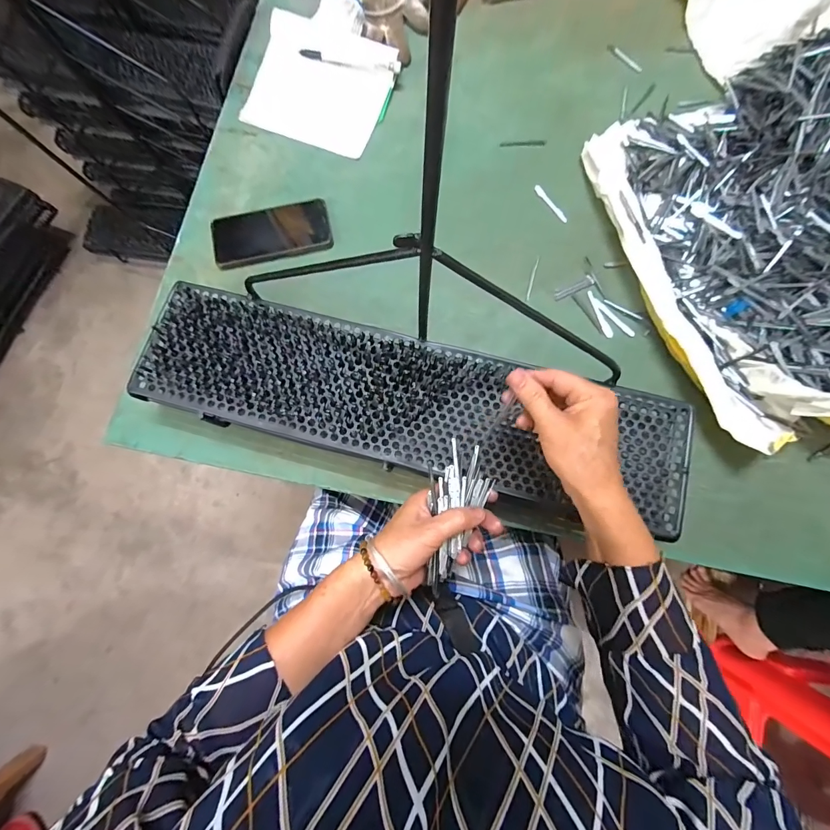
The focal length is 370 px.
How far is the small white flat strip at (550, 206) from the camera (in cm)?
52.4
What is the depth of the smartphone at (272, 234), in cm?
50.7
